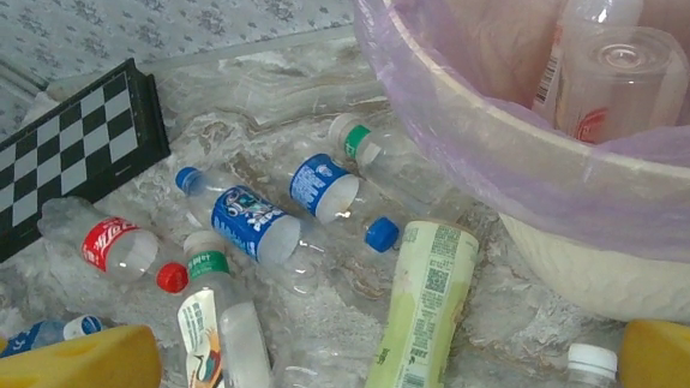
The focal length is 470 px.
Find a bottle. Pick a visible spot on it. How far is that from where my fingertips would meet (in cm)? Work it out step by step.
Where the fingertips would meet: at (390, 346), depth ≈ 9.3 cm
Bottle: at (121, 249), depth ≈ 50.6 cm
Forward = object depth - fingertip depth = 50.6 - 9.3 = 41.3 cm
Right of the fingertips ≈ -28.8 cm
Down from the fingertips ≈ 5.2 cm
Total distance = √(forward² + right² + down²) = √(41.3² + (-28.8)² + 5.2²) = 50.6 cm
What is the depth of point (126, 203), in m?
0.614
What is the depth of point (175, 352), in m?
0.486
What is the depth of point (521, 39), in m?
0.343
